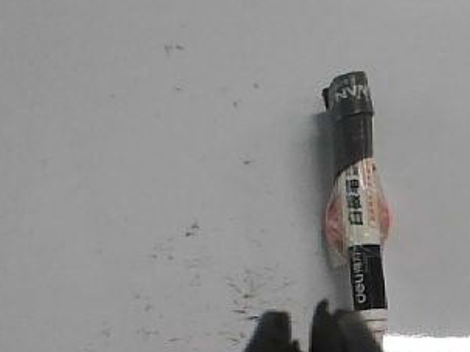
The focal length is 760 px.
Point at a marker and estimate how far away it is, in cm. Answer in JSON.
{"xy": [355, 219], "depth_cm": 33.0}
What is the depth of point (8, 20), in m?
0.38
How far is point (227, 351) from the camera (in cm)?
33.8
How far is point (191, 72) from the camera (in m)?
0.37
